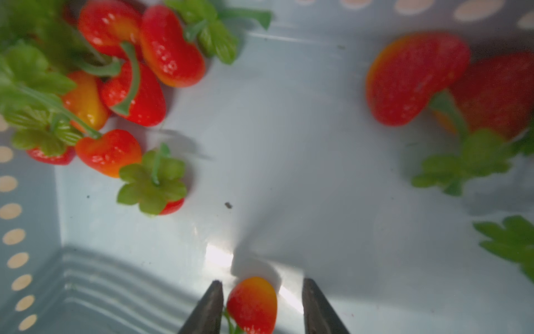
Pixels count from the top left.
Q1. please estimate depth for the light blue basket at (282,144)
Answer in centimeters.
A1. 8 centimeters

Q2. Looking through the wrist camera, do I go up or down to face the light blue basket head-on?
A2. up

